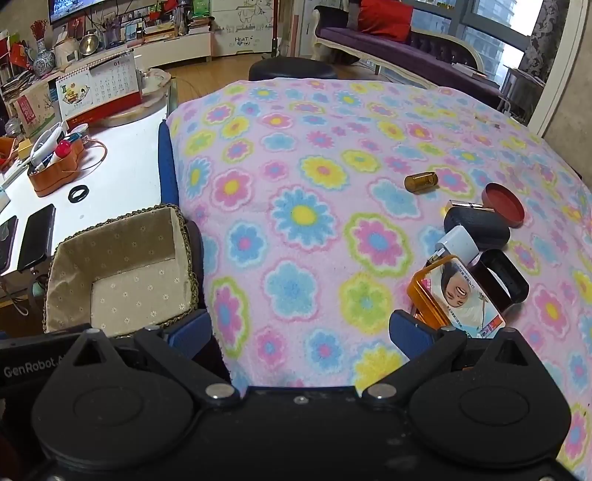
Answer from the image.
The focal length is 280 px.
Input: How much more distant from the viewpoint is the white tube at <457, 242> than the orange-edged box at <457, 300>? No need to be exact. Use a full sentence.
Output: Seen from the camera, the white tube at <457, 242> lies further off than the orange-edged box at <457, 300> by about 4 cm.
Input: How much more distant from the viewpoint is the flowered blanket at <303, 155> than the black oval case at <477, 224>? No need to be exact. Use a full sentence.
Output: Seen from the camera, the flowered blanket at <303, 155> lies further off than the black oval case at <477, 224> by about 9 cm.
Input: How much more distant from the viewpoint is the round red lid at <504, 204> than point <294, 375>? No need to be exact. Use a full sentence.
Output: Seen from the camera, the round red lid at <504, 204> lies further off than point <294, 375> by about 12 cm.
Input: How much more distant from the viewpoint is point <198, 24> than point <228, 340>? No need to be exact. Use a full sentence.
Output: Seen from the camera, point <198, 24> lies further off than point <228, 340> by about 143 cm.
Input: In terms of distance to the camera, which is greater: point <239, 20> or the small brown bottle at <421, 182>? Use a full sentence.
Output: As for point <239, 20> and the small brown bottle at <421, 182>, the farther away is point <239, 20>.
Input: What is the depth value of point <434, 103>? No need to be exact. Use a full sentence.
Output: The camera is separated from point <434, 103> by 63 cm.
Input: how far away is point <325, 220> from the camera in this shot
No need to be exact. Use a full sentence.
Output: The depth at point <325, 220> is 28 cm.
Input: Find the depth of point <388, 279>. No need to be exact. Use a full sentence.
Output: The z-distance from the camera to point <388, 279> is 25 cm.
